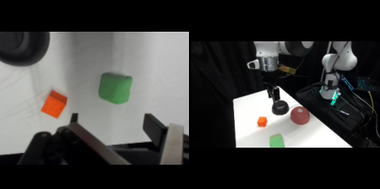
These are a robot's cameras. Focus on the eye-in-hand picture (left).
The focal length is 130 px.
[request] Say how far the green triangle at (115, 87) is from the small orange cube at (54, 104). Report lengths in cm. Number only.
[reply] 18.4
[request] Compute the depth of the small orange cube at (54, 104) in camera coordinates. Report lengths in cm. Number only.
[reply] 36.1
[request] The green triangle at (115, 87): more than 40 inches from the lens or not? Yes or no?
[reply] No.
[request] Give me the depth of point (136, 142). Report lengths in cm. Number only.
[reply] 49.9
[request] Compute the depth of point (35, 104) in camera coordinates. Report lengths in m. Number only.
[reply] 0.402
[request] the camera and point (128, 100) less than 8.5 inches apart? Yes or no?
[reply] No.
